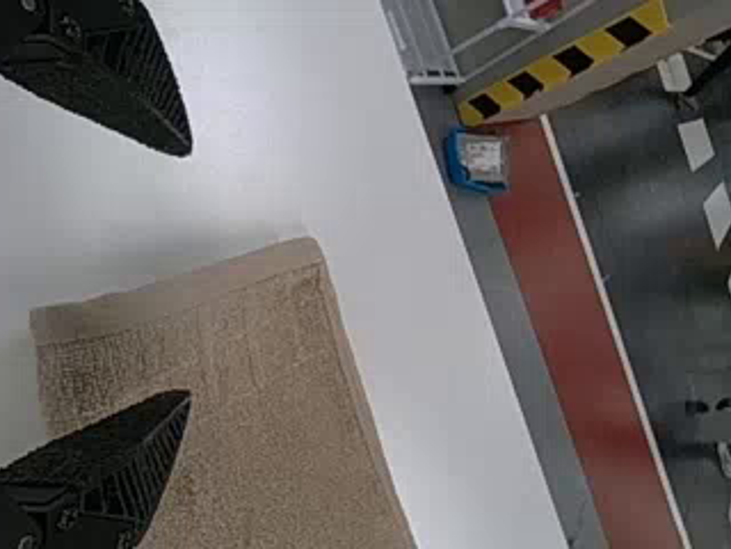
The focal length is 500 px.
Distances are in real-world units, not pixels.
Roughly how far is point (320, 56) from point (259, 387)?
24.7 centimetres

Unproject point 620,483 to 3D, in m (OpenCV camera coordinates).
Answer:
(1.254, 1.030, 2.378)

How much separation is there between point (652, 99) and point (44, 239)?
5.750 meters

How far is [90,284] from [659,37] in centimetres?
208.1

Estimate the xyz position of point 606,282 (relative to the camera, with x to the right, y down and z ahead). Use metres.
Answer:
(1.417, 0.047, 2.849)

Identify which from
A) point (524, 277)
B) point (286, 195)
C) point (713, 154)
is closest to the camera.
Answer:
point (286, 195)

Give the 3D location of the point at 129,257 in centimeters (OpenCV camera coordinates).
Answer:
(-12.1, -0.9, 25.8)

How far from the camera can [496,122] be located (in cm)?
226.3

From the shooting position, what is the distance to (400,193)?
397 millimetres

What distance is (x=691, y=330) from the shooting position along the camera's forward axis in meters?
3.941

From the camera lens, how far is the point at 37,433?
21.8 cm

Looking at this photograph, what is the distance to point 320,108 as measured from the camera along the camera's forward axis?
0.361 m

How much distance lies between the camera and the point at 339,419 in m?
0.298

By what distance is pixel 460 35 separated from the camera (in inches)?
75.35

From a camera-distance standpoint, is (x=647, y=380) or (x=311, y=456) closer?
(x=311, y=456)

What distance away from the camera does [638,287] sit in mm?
3234

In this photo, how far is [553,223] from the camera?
2492 mm

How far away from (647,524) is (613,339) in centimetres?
96.5

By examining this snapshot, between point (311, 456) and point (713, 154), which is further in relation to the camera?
point (713, 154)

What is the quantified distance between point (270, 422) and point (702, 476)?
4074 mm

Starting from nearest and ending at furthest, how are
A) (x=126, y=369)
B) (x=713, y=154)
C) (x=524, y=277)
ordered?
1. (x=126, y=369)
2. (x=524, y=277)
3. (x=713, y=154)

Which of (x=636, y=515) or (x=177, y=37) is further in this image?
(x=636, y=515)

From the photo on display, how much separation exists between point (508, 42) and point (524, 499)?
179.0 cm
